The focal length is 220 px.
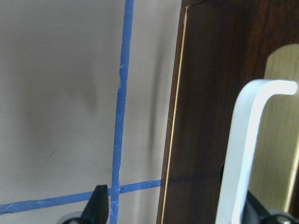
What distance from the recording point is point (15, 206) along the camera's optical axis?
212mm

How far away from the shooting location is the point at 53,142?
0.218 metres

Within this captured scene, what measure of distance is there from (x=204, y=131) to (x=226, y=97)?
4.3 cm

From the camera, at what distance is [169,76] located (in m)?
0.266

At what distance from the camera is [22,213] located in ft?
0.710

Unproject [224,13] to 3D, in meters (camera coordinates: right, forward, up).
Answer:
(0.067, 0.198, 0.091)

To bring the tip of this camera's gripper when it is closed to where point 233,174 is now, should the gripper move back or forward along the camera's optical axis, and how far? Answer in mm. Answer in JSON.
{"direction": "back", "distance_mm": 31}

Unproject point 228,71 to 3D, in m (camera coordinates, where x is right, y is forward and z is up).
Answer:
(0.069, 0.193, 0.037)

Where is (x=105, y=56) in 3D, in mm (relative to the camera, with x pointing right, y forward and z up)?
(-47, 226, 59)

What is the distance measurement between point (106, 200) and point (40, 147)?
0.359 ft

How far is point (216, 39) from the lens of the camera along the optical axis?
206 millimetres

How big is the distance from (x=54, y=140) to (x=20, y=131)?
31 millimetres

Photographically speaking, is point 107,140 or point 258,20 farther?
point 107,140

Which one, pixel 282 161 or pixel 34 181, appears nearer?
pixel 282 161

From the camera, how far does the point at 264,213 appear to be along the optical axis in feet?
0.362

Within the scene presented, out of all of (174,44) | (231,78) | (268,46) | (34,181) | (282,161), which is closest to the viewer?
(282,161)

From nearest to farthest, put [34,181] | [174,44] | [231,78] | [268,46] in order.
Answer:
1. [268,46]
2. [231,78]
3. [34,181]
4. [174,44]

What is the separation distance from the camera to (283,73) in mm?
140

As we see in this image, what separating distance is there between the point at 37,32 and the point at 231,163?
19.4 cm

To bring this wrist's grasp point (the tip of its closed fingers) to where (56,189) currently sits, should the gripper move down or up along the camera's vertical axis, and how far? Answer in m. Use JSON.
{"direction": "down", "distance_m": 0.023}

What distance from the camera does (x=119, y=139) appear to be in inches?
9.87

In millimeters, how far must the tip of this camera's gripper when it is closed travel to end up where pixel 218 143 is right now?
72

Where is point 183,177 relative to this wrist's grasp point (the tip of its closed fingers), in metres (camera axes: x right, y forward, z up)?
(0.025, 0.086, -0.017)

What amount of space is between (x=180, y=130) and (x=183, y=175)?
0.171 feet

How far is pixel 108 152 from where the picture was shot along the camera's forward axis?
9.72 inches

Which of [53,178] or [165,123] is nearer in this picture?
[53,178]

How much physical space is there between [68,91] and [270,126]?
0.179 meters
